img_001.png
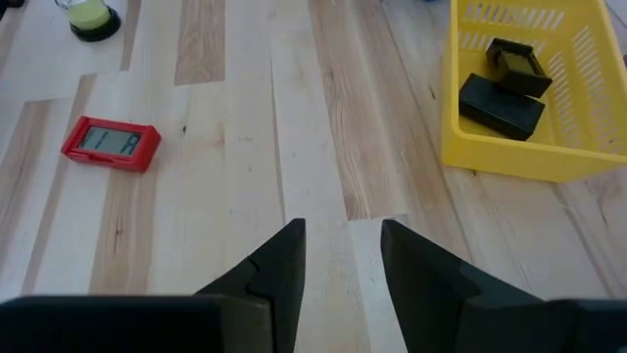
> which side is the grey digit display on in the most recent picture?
left
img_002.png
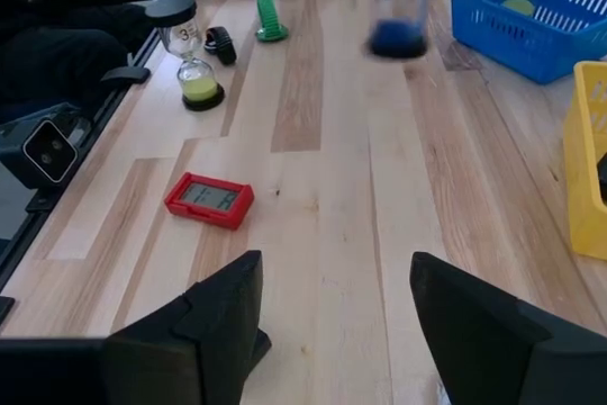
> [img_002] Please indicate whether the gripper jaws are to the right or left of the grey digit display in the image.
right
